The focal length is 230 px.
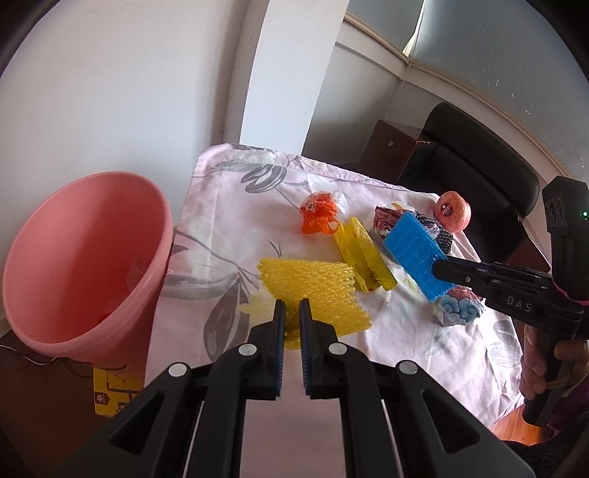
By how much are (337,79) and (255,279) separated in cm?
112.6

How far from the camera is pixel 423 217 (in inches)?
11.09

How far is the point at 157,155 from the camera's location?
1.712 feet

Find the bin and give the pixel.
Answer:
(85,257)

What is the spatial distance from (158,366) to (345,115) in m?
1.374

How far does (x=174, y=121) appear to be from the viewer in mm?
486

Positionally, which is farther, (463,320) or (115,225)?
(115,225)

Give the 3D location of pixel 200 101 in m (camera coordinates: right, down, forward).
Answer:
(-0.255, -0.410, 0.495)

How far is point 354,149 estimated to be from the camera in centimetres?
144.2

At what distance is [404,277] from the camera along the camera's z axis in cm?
25.8

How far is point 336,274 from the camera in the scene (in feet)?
0.516

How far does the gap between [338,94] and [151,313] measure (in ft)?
4.040

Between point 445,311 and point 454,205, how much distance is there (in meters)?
0.232

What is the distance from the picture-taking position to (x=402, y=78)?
1065 millimetres

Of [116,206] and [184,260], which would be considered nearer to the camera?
[184,260]

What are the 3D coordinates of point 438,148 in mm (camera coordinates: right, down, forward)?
(776, -534, 937)

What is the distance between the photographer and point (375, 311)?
0.700 feet

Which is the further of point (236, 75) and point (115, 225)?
point (236, 75)
